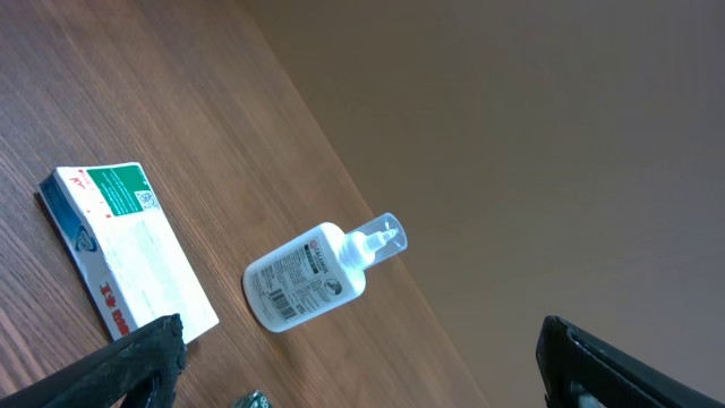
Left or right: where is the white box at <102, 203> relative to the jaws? Left for the white box at <102, 203>.
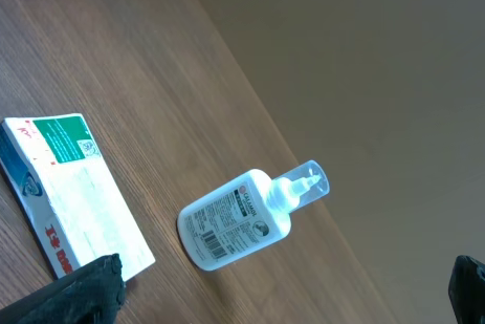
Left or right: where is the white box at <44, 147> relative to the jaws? Left for the white box at <44, 147>.
